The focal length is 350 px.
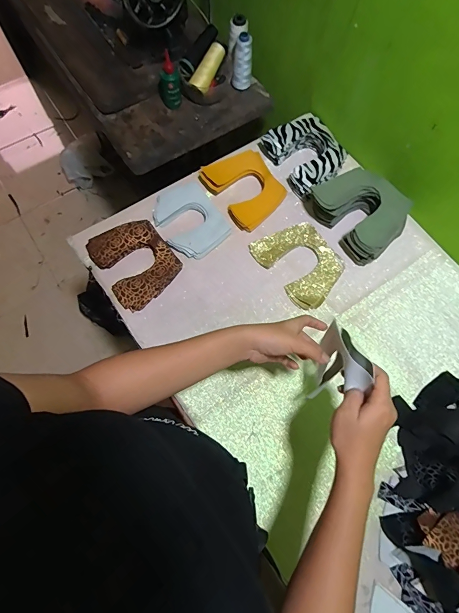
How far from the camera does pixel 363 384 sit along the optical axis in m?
0.411

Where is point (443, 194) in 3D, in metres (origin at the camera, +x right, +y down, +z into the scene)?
(0.402, -0.211, 0.651)

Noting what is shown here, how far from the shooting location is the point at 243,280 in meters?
0.677

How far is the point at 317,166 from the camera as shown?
718 mm

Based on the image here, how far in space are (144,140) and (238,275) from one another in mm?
387

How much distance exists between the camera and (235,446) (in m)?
0.569

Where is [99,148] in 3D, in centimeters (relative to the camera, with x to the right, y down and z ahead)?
(-58.3, -70.8, 155.5)

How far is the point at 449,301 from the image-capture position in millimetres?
672

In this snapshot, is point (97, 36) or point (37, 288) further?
point (37, 288)

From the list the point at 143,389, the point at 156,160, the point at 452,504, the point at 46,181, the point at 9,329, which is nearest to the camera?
the point at 143,389

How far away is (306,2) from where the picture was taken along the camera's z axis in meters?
0.704

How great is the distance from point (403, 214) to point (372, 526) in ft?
1.768

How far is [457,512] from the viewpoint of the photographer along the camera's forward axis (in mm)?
507

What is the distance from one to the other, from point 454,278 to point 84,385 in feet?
2.289

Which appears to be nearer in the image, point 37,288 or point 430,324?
point 430,324

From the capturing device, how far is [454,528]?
49.6 cm

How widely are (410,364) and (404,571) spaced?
0.315 meters

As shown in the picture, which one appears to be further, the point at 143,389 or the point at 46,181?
the point at 46,181

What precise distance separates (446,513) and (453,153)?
1.866 feet

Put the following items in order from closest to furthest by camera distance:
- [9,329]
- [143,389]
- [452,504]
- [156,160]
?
[143,389] → [452,504] → [156,160] → [9,329]

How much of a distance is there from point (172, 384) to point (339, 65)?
0.714 m

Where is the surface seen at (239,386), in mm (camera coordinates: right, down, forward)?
(18, 139, 604)

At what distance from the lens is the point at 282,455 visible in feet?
1.864
